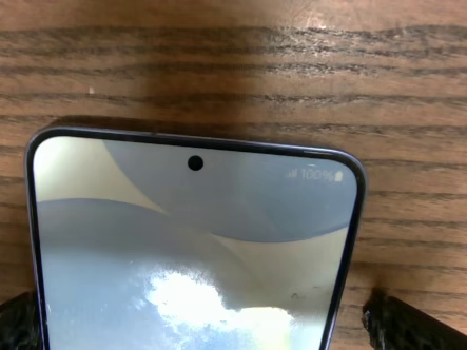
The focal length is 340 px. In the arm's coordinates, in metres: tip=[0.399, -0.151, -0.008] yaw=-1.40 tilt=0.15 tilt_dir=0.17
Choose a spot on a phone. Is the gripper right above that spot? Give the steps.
Phone: at (193, 228)
Where the gripper would land: (208, 311)
Offset right in the image ≈ -0.003 m
Offset up in the image ≈ 0.027 m
Image right, in the arm's axes = (cos(yaw), sin(yaw)) = (cos(-1.40), sin(-1.40)) = (0.170, -0.985)
Image up, in the arm's axes = (-sin(yaw), cos(yaw)) = (0.985, 0.170)
Move = offset right × image right + offset up × image up = -0.003 × (0.170, -0.985) + 0.027 × (0.985, 0.170) = (0.026, 0.008) m
New position = tip + move = (0.399, -0.151) + (0.026, 0.008) = (0.425, -0.143) m
Length of the move = √(0.026² + 0.008²) = 0.027 m
Lined up (within 0.02 m)? 0.027 ≥ 0.02, so no
